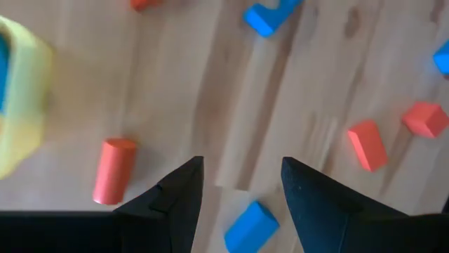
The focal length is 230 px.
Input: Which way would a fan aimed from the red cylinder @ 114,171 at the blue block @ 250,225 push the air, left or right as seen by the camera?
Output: right
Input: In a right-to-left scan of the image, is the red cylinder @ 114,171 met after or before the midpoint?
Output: after
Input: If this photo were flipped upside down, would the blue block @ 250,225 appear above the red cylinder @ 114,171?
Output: yes
